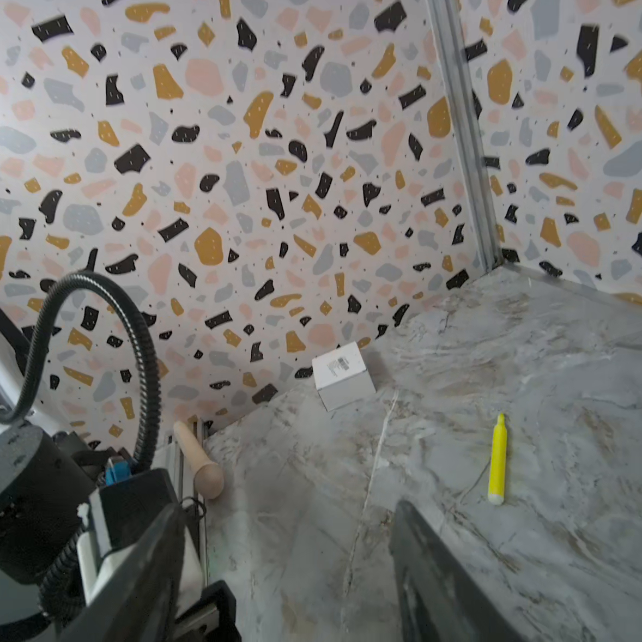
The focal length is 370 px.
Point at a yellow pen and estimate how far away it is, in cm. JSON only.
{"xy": [497, 474], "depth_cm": 42.4}
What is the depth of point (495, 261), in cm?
80.7
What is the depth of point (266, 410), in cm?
72.0
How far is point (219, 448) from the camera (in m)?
0.688
